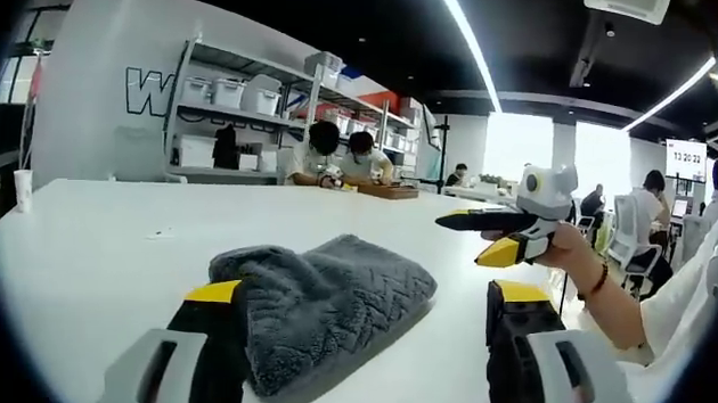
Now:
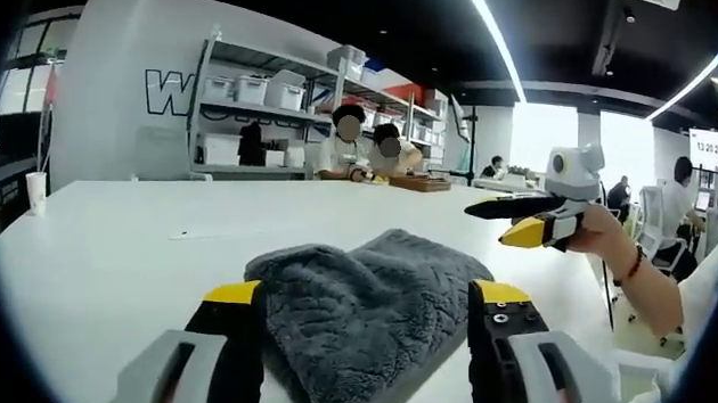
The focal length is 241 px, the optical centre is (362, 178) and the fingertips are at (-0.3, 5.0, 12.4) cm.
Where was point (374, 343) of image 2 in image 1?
[306, 327]
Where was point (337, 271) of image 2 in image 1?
[287, 269]
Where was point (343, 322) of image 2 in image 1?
[285, 310]
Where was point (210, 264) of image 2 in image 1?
[182, 263]
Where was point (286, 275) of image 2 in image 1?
[242, 270]
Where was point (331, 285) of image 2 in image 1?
[279, 280]
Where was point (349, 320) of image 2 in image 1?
[291, 309]
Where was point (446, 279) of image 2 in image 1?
[381, 280]
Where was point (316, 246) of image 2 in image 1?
[270, 247]
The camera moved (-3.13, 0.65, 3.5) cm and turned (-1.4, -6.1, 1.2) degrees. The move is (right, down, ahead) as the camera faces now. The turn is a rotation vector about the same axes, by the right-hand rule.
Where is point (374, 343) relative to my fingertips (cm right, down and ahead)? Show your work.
Same point in image 1: (306, 327)
Lens distortion: too large to triangulate
Depth ≈ 12.9 cm
Right of the camera ≈ 0.8 cm
Down from the camera ≈ 10.7 cm
Offset = (right, down, depth) − fingertips = (0.8, 10.7, 12.9) − (-0.3, 5.0, 12.4) = (1.1, 5.7, 0.5) cm
Would the fingertips close on that exact spot? no
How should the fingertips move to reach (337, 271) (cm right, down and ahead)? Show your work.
Same point in image 1: (287, 269)
Lens distortion: too large to triangulate
Depth ≈ 21.8 cm
Right of the camera ≈ -2.4 cm
Down from the camera ≈ 8.9 cm
Offset = (right, down, depth) − fingertips = (-2.4, 8.9, 21.8) − (-0.3, 5.0, 12.4) = (-2.1, 3.9, 9.4) cm
Would the fingertips close on that exact spot? no
